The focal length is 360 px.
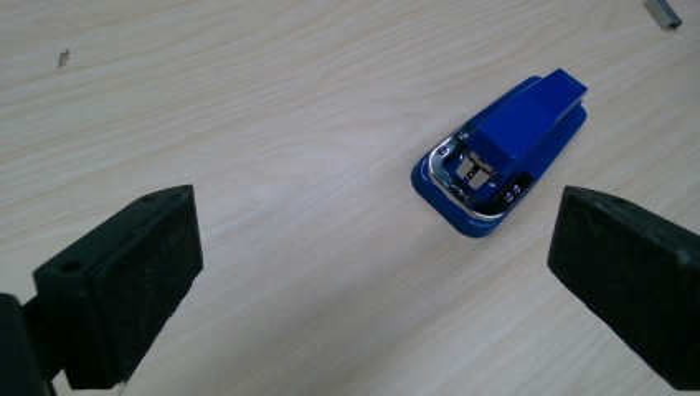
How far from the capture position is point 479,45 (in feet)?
0.926

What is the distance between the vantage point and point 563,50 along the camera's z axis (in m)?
0.290

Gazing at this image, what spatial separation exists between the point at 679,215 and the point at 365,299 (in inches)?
8.37

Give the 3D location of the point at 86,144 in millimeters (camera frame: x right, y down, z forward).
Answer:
(-153, -31, 207)

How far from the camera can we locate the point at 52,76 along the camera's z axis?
0.736 ft

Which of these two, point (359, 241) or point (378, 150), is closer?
point (359, 241)

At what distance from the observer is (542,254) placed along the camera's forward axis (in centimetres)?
20.6

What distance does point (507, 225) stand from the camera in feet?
0.698

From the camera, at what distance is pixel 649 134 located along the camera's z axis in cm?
25.8

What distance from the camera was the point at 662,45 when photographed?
1.007 ft

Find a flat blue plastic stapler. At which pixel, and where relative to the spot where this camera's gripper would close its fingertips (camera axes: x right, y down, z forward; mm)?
(499,155), offset (58, -21, 52)

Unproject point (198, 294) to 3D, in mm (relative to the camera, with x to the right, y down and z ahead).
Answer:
(-75, 48, 177)

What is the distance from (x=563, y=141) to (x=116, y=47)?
1.007 ft

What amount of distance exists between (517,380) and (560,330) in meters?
0.037

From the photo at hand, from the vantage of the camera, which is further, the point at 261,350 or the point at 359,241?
the point at 359,241

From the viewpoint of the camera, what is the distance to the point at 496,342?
0.181m

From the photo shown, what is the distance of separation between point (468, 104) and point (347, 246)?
137 millimetres

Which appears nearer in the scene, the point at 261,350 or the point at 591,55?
the point at 261,350
